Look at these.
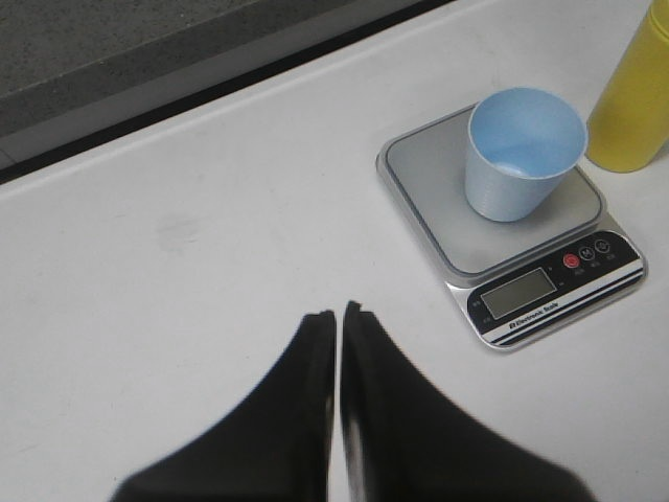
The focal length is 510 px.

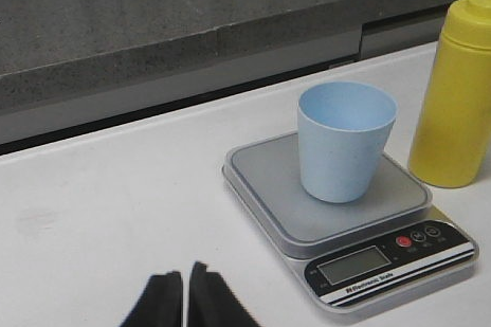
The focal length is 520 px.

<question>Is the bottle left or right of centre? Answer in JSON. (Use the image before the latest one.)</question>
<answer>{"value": "right"}</answer>
